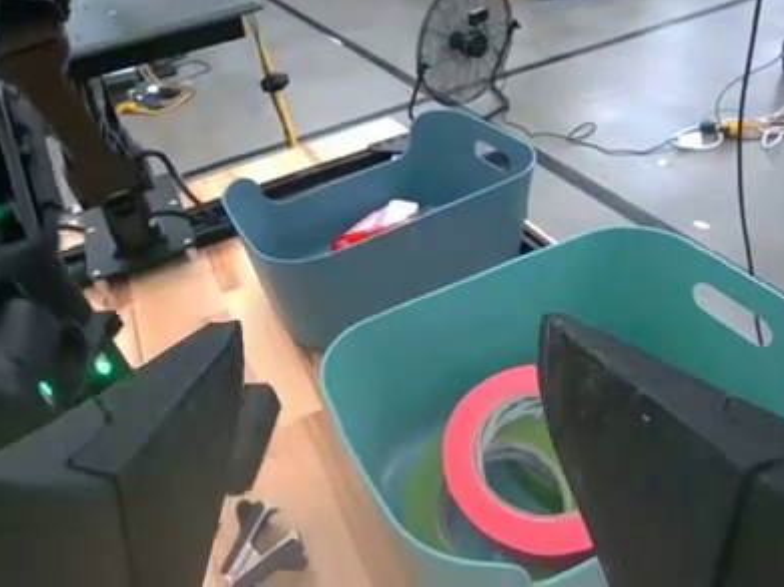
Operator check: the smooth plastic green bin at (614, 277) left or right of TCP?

Right

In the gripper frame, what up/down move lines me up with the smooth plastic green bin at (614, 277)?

150mm down

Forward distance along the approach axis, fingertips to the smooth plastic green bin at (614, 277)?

Approximately 351mm

